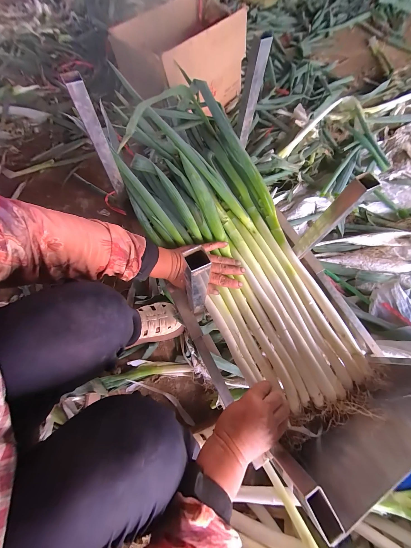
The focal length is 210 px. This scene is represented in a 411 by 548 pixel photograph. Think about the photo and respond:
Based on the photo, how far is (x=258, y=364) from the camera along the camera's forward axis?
38.9 cm

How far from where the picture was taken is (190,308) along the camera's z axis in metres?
0.426

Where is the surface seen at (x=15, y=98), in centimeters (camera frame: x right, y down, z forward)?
(-81.2, -74.8, 90.2)

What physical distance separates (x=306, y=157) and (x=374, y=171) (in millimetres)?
270

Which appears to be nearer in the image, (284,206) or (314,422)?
(314,422)

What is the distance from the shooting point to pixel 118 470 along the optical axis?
160mm

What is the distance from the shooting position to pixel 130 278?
0.356 metres

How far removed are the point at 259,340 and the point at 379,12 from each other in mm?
2053

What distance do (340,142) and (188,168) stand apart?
797 mm

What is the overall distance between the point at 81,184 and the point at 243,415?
3.068 ft

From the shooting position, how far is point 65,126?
92.4 centimetres

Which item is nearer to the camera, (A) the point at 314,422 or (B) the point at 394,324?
(A) the point at 314,422

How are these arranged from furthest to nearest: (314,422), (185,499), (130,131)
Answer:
(130,131), (314,422), (185,499)

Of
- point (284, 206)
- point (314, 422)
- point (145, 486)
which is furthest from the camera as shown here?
point (284, 206)

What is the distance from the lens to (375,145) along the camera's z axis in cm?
85.6

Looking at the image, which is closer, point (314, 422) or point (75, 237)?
point (75, 237)

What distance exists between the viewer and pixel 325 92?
925mm

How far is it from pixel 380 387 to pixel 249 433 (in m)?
0.250

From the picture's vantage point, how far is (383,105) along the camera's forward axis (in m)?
0.953

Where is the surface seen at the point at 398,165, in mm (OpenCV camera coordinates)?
(758, -425, 829)

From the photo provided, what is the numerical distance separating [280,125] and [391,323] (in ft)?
2.711

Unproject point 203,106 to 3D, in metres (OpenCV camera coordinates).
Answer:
(-0.006, -0.443, 0.560)

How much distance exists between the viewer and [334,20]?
1.276m
